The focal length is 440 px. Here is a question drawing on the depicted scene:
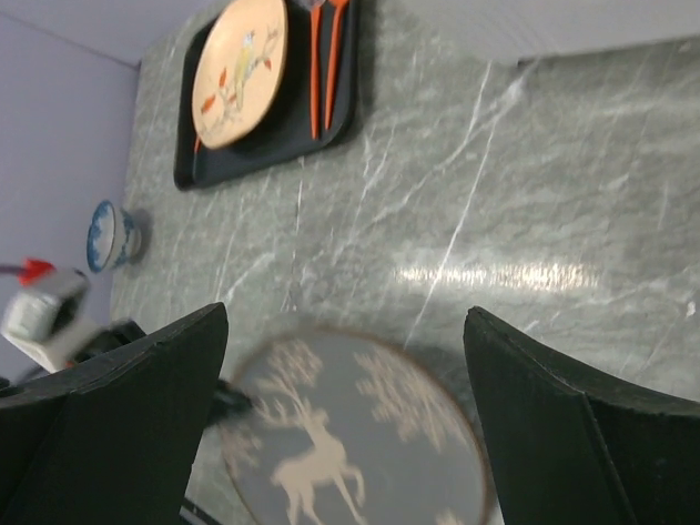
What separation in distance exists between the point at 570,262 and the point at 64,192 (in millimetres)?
829

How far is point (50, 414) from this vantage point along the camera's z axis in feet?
0.217

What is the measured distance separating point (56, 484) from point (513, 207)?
0.300 m

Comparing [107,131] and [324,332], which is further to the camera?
[107,131]

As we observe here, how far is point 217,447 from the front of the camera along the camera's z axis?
0.519 metres

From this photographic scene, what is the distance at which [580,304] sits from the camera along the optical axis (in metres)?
0.272

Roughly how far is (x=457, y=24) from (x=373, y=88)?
0.166m

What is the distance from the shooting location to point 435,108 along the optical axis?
1.193ft

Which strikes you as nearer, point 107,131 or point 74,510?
point 74,510

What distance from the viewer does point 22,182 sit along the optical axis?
732mm

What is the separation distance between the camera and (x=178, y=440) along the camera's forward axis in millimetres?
110

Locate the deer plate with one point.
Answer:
(350, 441)

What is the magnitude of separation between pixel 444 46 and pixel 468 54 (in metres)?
0.028

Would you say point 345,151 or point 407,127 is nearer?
point 407,127

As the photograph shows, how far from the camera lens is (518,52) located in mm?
286

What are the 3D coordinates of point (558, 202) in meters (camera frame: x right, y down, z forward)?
(0.140, -0.040, 0.288)

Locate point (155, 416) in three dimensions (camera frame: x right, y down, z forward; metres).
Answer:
(-0.044, 0.035, 0.099)

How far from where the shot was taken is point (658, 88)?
256 millimetres
